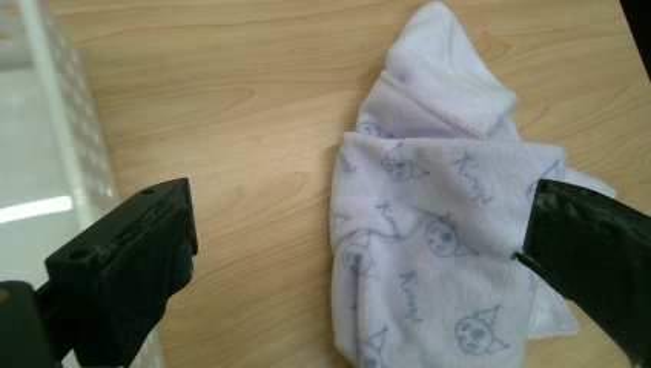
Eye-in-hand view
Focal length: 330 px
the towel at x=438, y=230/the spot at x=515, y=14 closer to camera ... the towel at x=438, y=230
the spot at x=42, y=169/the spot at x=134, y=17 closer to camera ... the spot at x=42, y=169
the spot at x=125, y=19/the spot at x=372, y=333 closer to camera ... the spot at x=372, y=333
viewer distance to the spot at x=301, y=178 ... 0.22 m
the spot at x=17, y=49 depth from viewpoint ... 0.17 m
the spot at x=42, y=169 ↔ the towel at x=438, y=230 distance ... 0.22 m
